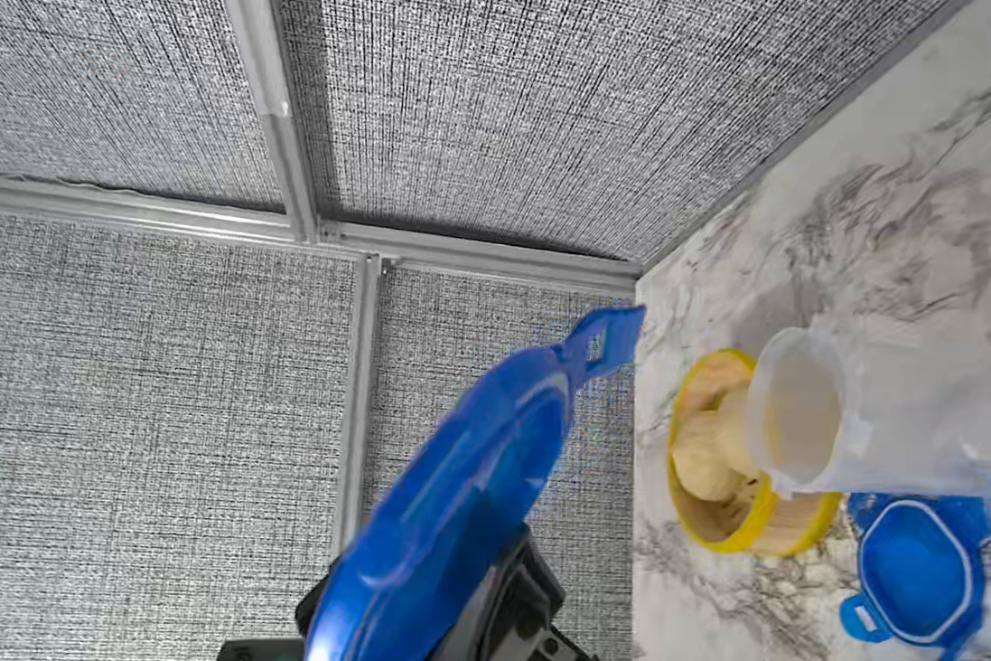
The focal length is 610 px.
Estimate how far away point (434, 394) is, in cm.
87.9
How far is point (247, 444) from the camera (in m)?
0.817
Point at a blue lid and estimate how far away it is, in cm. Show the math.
Pixel: (921, 569)
Edge pixels: (860, 572), (985, 581)
Span in pixels = sqrt((985 - 860)^2 + (581 - 572)^2) = 125 px
Real span ≈ 8.0 cm
Depth = focal length * real span / span in pixels = 610 * 8.0 / 125 = 39.0 cm
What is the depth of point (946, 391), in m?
0.294
